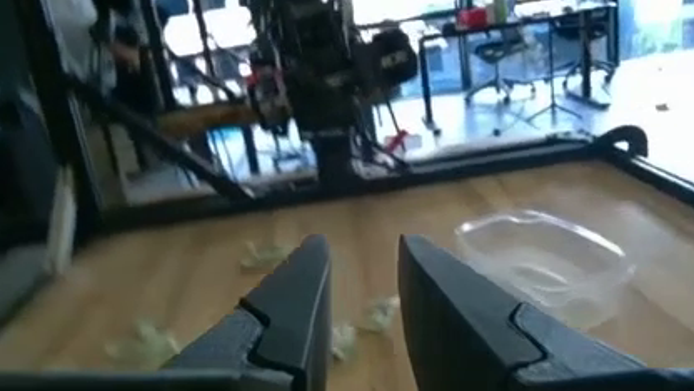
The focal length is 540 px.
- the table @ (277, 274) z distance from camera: 8.5 centimeters
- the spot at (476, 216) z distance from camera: 64.0 centimeters
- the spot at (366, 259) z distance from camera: 57.6 centimeters
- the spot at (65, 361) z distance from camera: 46.7 centimeters
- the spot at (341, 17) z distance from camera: 57.6 centimeters
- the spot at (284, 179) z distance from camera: 81.0 centimeters
